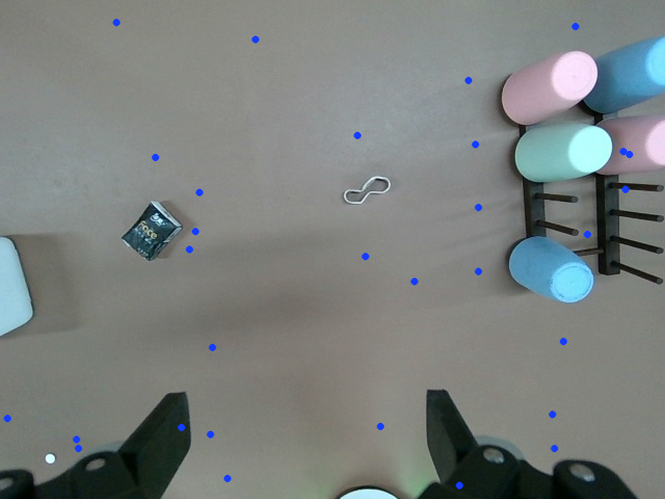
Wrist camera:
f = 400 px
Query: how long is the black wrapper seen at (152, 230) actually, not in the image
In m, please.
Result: 0.075
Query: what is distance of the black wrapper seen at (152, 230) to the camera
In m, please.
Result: 0.577
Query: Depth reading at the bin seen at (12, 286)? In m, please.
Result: 0.591
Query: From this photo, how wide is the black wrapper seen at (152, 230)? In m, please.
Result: 0.052
